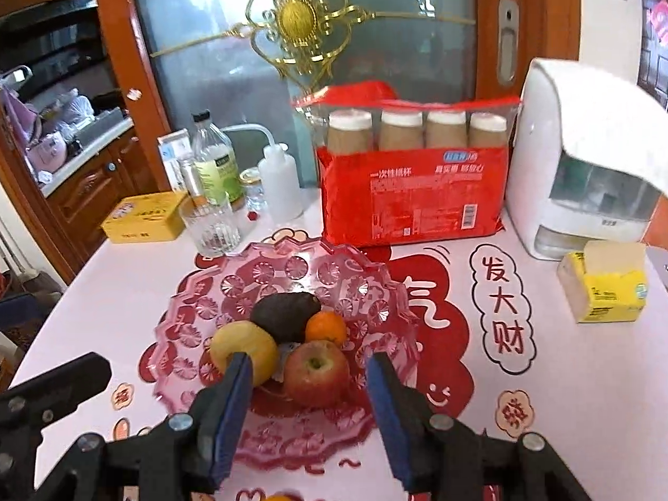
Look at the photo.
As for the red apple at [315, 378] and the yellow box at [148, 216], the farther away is the yellow box.
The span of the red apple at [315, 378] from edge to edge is 6 cm.
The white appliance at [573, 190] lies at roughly 31 cm from the camera.
